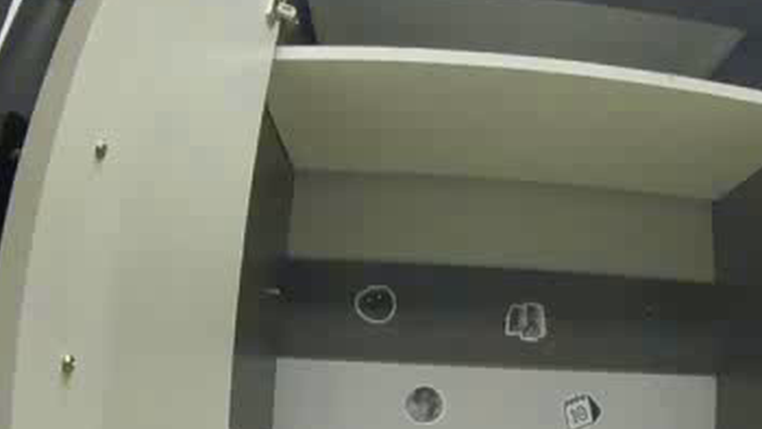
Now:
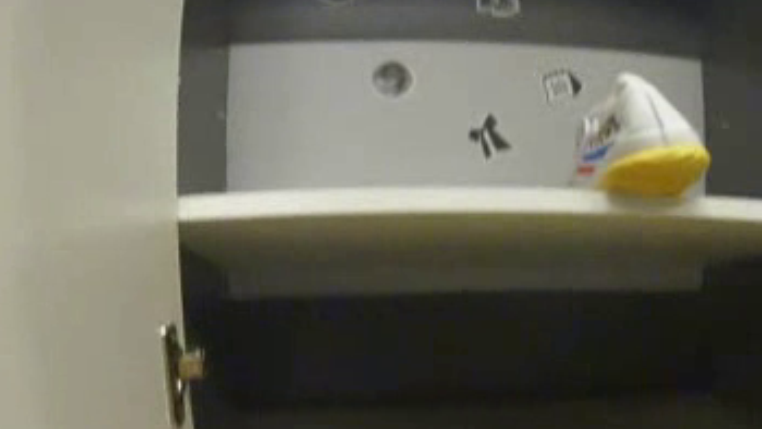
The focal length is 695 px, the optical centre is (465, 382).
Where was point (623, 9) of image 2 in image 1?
[644, 328]
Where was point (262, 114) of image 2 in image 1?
out of view
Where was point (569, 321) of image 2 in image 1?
out of view
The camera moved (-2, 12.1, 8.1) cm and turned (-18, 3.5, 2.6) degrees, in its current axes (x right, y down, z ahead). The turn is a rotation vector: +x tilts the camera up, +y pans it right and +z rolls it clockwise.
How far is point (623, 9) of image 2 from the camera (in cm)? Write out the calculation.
Same point in image 1: (644, 328)
Lens distortion: too large to triangulate
Depth ≈ 60.5 cm
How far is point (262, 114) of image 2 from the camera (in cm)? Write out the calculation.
Same point in image 1: out of view, so can't triangulate
Depth ≈ 60.1 cm
